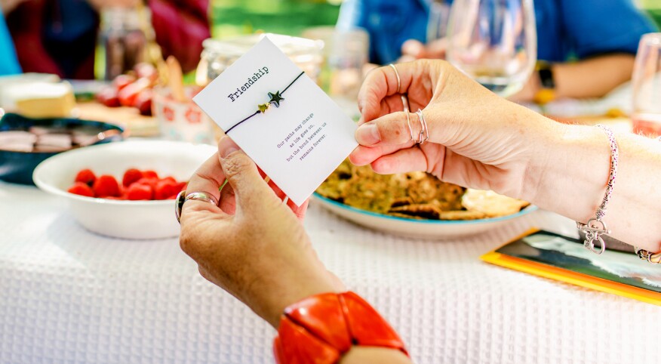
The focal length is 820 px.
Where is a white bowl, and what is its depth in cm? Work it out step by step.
Position in the image: (115, 166)
Edges: (37, 186), (215, 151)
Size in the image = √((215 − 37)² + (186 − 151)²) = 181 px
True size ≈ 18.9 cm
Depth = focal length × true size / size in the image = 820 × 18.9 / 181 = 85.6 cm
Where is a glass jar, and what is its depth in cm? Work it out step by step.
Position in the image: (242, 44)
Edges: (200, 60), (321, 50)
Size in the image = √((321 − 200)² + (60 − 50)²) = 121 px
True size ≈ 14.4 cm
Depth = focal length × true size / size in the image = 820 × 14.4 / 121 = 97.6 cm
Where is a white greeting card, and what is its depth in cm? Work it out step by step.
Position in the image: (279, 119)
Edges: (228, 68), (332, 171)
Size in the image = √((332 − 228)² + (171 − 68)²) = 146 px
True size ≈ 12.3 cm
Depth = focal length × true size / size in the image = 820 × 12.3 / 146 = 69.1 cm
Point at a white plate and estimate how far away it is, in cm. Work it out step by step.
Position in the image: (416, 224)
Edges: (315, 200), (536, 209)
Size in the image = √((536 − 315)² + (209 − 200)²) = 221 px
True size ≈ 21.7 cm
Depth = focal length × true size / size in the image = 820 × 21.7 / 221 = 80.5 cm
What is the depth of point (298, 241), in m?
0.627
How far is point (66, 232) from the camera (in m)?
0.813
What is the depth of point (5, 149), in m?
0.888
